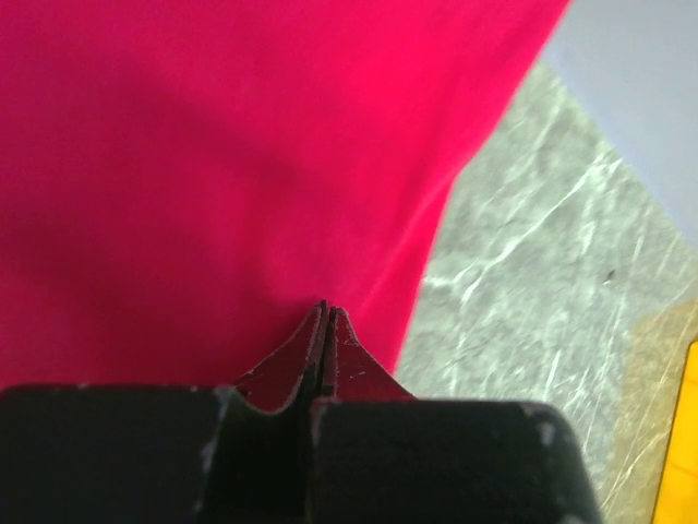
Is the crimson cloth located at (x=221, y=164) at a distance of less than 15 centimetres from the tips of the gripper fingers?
yes
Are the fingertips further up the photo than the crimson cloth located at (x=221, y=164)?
no
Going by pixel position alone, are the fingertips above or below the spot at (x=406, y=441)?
above
